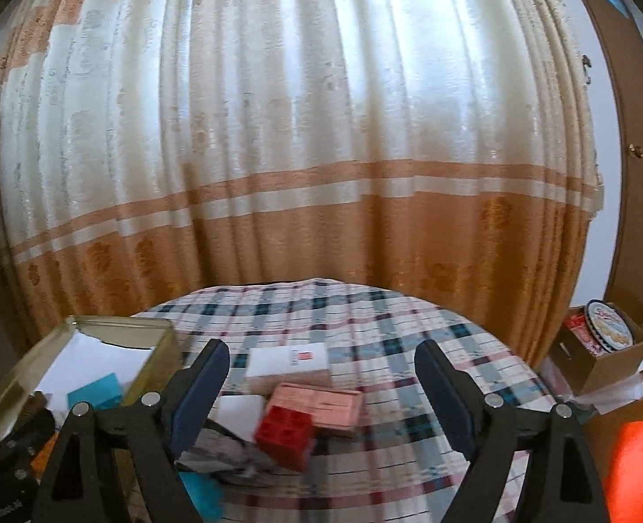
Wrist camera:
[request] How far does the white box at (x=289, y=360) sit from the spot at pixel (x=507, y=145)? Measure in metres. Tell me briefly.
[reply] They're about 0.602 metres apart.
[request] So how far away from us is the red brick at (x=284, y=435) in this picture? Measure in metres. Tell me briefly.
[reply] 0.147 metres, roughly.
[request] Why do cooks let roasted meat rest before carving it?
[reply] Resting lets the juices settle back into the meat, so less runs out when it is cut.
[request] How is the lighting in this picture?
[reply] Daylight glows through the pale upper part of the curtain, while the lower part of the scene is dimmer.
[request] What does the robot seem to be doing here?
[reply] It seems to be reaching toward small boxes and blocks on a table, perhaps to pick one up or sort them.
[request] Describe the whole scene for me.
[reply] An open gripper is over a table with a checked cloth, where a few small boxes and a red block sit together. An open gold container with white and turquoise items is on the left, and a cardboard box is on the right. A cream and orange-brown curtain hangs behind the table.
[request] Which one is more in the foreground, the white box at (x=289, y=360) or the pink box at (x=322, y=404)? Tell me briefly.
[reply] The pink box sits closer.
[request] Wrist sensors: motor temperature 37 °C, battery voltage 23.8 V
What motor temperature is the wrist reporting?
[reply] 37 °C
